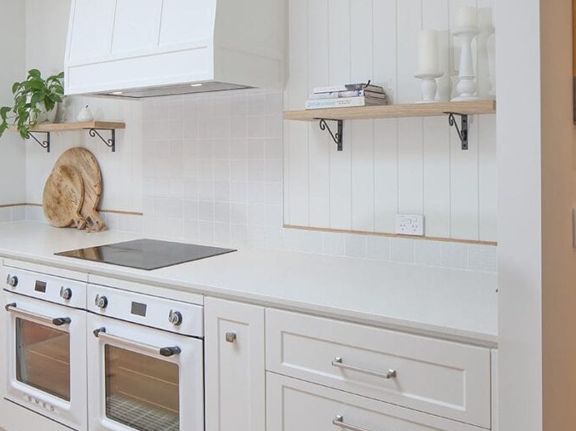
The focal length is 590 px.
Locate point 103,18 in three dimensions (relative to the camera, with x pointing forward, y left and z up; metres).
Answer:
(2.58, 0.82, 0.88)

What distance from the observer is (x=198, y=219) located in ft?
9.37

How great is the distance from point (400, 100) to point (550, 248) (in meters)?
0.93

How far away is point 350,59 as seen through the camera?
2.34m

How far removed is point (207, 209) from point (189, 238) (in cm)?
19

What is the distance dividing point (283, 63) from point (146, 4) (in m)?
0.62

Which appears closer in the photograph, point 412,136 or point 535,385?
point 535,385

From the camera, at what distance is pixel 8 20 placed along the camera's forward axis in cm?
351

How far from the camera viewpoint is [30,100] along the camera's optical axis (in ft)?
11.1

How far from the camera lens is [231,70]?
7.32 ft

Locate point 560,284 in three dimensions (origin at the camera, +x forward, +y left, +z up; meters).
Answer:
(1.61, -0.72, -0.18)

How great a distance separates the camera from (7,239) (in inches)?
114

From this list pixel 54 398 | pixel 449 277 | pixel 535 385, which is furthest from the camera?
pixel 54 398

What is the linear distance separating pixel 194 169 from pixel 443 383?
66.9 inches

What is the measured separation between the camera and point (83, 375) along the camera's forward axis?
2321mm

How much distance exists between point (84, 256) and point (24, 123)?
1.28 meters

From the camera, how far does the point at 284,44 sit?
250cm

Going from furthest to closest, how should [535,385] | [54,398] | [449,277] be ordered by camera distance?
[54,398] > [449,277] > [535,385]

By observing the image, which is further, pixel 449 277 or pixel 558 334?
pixel 449 277

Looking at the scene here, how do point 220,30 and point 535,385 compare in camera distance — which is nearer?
point 535,385

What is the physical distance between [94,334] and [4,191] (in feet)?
5.78

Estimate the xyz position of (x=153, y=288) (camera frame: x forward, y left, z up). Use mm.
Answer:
(2095, 479, -258)

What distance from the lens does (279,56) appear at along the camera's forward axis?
2.47m
